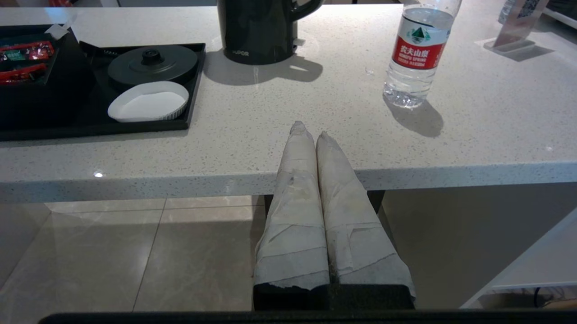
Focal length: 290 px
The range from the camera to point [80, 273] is 1138 mm.
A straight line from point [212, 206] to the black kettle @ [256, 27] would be 1043 mm long.
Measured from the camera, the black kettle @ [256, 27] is 471 mm away.
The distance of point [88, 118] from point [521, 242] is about 731 mm.
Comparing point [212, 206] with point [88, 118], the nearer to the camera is point [88, 118].
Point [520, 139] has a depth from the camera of 385 mm.
